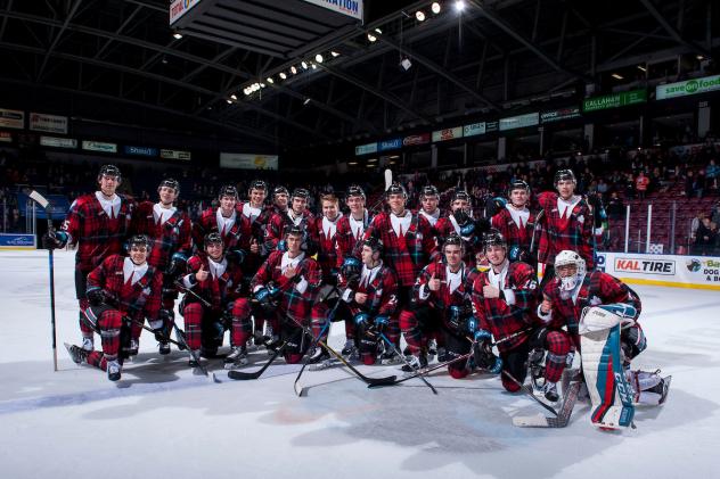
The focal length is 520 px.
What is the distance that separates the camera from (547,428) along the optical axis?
2.78 m

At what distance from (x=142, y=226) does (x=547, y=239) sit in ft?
11.2

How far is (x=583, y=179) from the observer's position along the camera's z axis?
16.5 metres

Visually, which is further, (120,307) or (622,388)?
(120,307)

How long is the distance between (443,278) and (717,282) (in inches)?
338

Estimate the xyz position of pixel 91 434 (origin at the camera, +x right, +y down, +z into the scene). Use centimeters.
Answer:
(-132, 96, 258)

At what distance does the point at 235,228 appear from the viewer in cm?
490

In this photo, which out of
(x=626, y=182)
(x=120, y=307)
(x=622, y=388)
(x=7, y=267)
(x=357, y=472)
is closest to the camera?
(x=357, y=472)

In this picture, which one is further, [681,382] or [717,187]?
[717,187]

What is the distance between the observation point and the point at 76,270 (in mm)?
4180

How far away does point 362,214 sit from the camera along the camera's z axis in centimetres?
480

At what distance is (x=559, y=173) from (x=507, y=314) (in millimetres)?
1540

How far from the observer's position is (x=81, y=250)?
4.11m

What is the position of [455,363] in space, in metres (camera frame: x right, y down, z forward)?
(0.69, 0.90, 3.79)

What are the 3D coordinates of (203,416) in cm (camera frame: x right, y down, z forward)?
(-86, 97, 287)

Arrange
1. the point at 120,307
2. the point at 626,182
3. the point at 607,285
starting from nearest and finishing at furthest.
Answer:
the point at 607,285 < the point at 120,307 < the point at 626,182

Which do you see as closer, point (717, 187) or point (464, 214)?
point (464, 214)

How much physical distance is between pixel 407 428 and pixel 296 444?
60 cm

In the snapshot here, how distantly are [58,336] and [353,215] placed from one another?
3.02m

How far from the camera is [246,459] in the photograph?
7.62 ft

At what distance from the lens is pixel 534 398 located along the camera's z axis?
2.96 meters

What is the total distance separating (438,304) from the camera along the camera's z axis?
13.6ft

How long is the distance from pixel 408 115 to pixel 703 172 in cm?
1502
